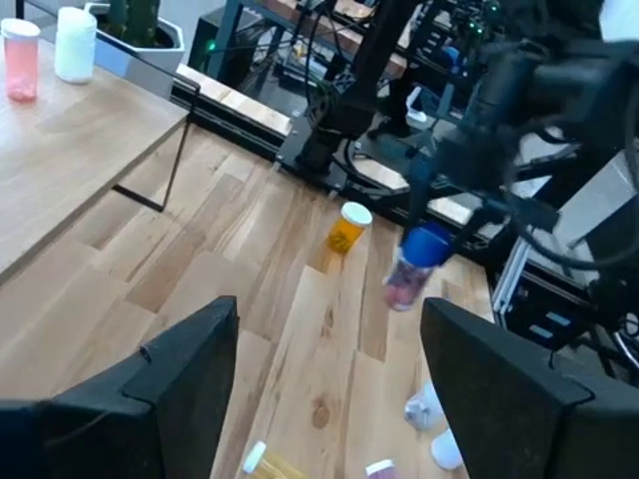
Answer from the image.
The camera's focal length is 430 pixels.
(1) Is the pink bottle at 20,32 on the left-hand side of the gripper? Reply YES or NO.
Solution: YES
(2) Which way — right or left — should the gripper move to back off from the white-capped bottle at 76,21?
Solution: right
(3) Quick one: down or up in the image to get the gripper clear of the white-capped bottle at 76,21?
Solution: down
